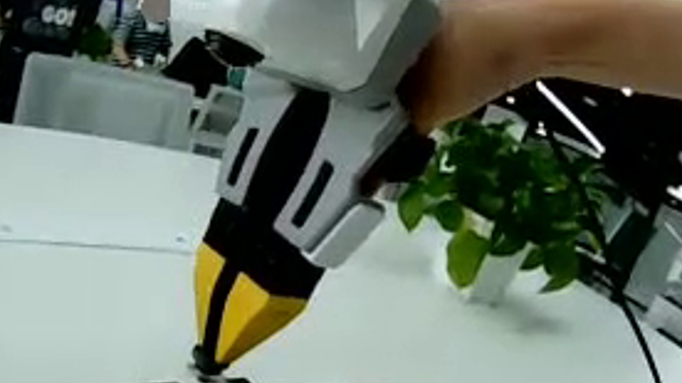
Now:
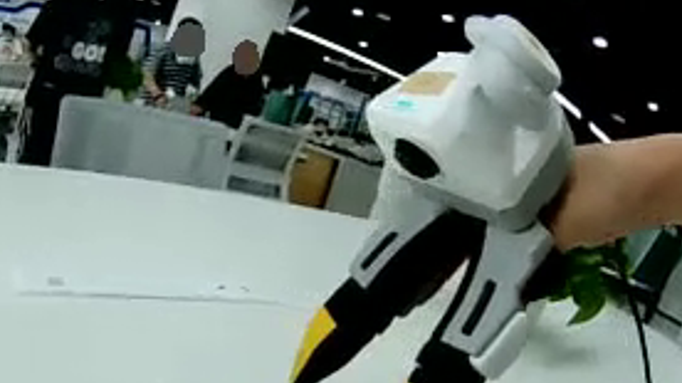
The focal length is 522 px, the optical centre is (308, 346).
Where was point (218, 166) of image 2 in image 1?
[183, 133]
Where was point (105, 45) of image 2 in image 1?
[74, 9]
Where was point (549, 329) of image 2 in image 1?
[519, 297]
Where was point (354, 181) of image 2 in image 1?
hidden
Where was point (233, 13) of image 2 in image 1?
out of view
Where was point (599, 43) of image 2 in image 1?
hidden
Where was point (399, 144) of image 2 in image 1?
moved
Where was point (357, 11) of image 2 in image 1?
out of view
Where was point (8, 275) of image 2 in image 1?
out of view
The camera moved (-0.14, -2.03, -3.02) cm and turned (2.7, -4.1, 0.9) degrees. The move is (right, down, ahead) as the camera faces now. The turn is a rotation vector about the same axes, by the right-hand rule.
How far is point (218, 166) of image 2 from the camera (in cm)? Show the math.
Match in image 1: (183, 133)
Lens distortion: too large to triangulate
Depth by eye ≈ 136.8 cm
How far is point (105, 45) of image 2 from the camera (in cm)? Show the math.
Match in image 1: (74, 9)
Lens distortion: too large to triangulate
Depth by eye ≈ 207.1 cm
